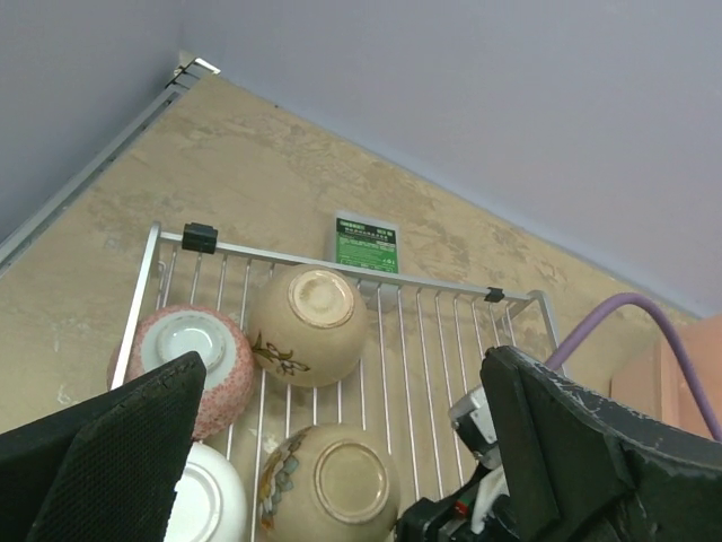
What depth would a depth sensor at the camera report for point x=614, y=143? No need to be exact.
64 cm
Tell me the distance from the viewpoint to point x=316, y=72. No need to be exact.
68 cm
Identify the one closer to the camera: point x=475, y=254 or point x=465, y=27.
point x=465, y=27
Camera-to-point x=274, y=428 range? No need to be exact.
45 cm
Give me the depth of point x=29, y=216. No need to be exact.
51 cm
From the camera, how far is point x=621, y=421? No need to be exact.
8 cm
What's the 3D distance point x=316, y=72 to point x=475, y=254? No need to be exact.
34 cm
